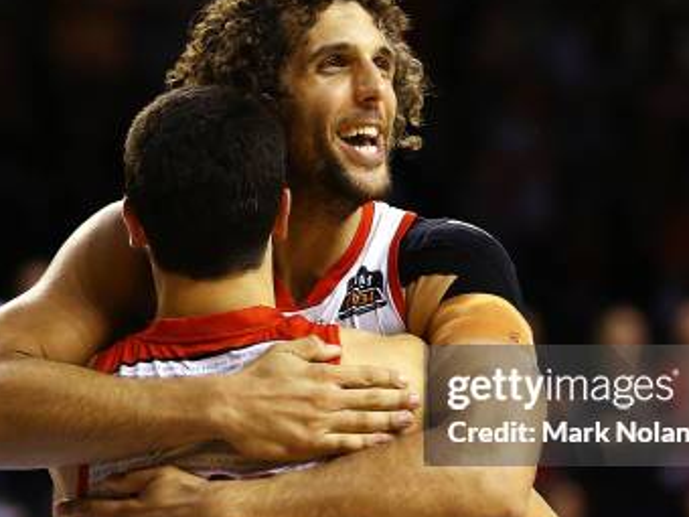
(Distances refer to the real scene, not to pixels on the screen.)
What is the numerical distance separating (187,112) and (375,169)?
147cm

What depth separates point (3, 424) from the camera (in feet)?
23.5

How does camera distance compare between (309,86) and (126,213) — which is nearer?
(126,213)

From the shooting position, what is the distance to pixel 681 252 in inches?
934

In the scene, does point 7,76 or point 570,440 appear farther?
point 7,76

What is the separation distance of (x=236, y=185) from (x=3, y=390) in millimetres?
708

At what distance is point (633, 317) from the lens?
780 inches

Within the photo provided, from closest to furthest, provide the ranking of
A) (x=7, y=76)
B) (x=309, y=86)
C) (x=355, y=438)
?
1. (x=355, y=438)
2. (x=309, y=86)
3. (x=7, y=76)

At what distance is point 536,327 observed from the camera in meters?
19.1

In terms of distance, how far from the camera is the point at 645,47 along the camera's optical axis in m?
26.6

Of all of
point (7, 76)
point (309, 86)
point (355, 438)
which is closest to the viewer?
point (355, 438)

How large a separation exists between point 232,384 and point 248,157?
417 mm

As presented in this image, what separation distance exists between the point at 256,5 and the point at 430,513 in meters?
2.33

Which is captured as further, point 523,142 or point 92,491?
point 523,142

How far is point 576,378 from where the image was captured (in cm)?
998

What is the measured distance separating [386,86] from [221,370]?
5.65ft

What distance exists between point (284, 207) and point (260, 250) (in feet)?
0.69

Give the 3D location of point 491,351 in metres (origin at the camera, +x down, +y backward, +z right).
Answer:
(0.17, -7.16, 0.26)

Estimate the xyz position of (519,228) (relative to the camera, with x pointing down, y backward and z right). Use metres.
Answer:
(-0.18, -24.09, 1.05)

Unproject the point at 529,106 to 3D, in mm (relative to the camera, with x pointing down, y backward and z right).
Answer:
(-954, -25280, 1163)

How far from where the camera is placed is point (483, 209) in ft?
79.4

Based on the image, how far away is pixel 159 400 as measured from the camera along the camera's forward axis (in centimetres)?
672

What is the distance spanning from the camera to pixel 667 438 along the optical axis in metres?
11.5
